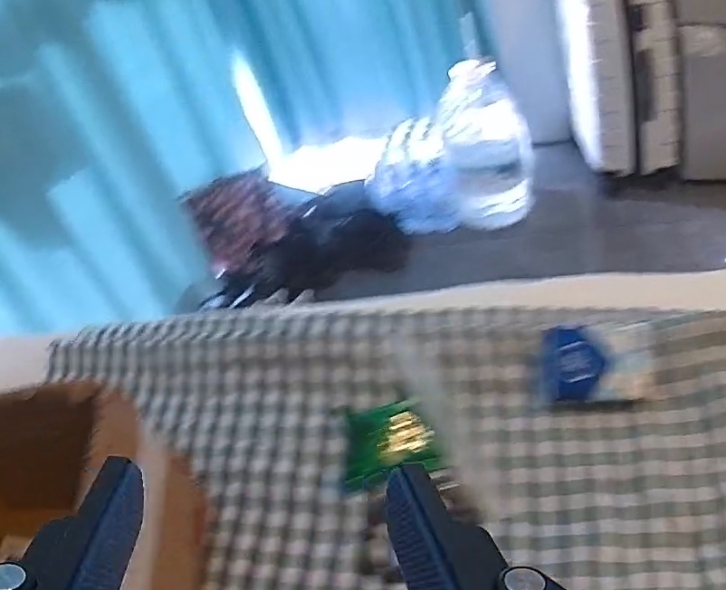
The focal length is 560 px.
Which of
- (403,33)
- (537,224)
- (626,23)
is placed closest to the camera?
(626,23)

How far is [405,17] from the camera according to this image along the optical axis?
1725mm

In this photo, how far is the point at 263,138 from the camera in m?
2.00

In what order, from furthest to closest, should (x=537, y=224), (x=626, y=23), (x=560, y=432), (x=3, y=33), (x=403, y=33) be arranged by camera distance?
1. (x=403, y=33)
2. (x=537, y=224)
3. (x=626, y=23)
4. (x=3, y=33)
5. (x=560, y=432)

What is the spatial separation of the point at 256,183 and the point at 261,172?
61 mm

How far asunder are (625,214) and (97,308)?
1390 mm

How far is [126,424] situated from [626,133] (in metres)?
1.55

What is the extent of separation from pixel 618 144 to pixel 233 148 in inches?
48.99

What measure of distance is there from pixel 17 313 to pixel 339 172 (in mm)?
1272

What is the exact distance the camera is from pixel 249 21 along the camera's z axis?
5.829ft

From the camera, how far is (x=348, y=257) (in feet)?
4.97

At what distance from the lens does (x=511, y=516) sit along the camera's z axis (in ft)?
1.05

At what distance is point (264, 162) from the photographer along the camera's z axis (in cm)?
200.1

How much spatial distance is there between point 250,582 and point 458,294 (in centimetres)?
27.5

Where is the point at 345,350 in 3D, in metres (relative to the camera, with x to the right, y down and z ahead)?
(-0.013, 0.042, 0.420)

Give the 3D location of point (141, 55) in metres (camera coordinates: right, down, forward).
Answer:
(-0.597, -0.689, 1.384)

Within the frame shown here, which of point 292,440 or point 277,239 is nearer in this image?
point 292,440

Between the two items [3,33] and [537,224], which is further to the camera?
[537,224]

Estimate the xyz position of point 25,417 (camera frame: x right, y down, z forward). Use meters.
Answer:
(-0.213, 0.078, 0.303)

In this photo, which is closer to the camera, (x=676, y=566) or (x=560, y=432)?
(x=676, y=566)

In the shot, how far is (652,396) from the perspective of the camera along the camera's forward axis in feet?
1.14

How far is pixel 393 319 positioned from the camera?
1.424ft

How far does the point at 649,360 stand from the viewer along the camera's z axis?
0.35 metres
